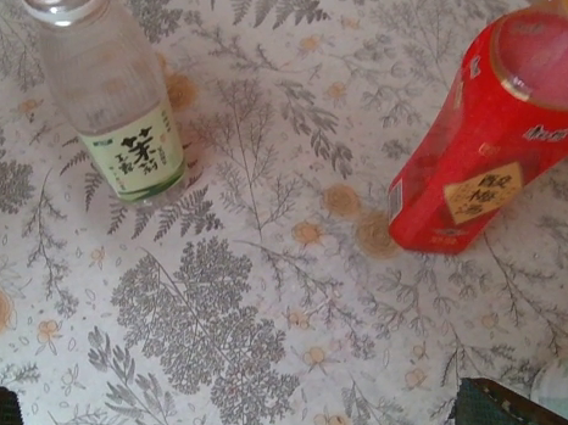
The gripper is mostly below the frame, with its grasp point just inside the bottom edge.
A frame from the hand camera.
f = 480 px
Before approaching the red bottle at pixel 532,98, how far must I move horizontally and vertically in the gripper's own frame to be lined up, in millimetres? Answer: 123 mm right, 40 mm up
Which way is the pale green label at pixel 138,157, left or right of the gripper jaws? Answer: left
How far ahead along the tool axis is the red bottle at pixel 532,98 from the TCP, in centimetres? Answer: about 13.1 cm
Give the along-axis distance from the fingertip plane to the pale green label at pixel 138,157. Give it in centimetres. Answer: about 22.3 cm
